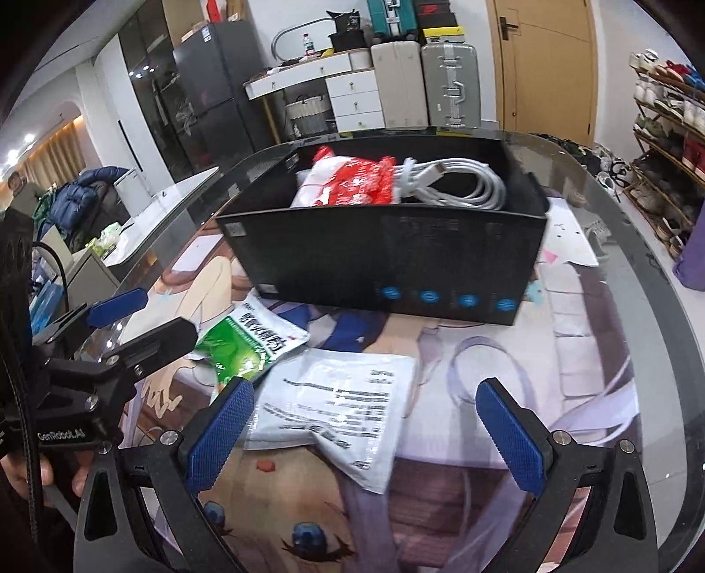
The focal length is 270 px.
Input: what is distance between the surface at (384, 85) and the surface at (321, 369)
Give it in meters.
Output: 1.870 meters
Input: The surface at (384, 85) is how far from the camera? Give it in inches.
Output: 51.8 inches
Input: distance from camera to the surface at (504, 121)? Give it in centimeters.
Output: 162.6 centimeters
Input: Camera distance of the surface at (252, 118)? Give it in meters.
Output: 1.650 meters
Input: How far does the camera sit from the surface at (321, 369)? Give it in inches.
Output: 5.5 inches
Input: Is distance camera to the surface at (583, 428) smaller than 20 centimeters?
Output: Yes
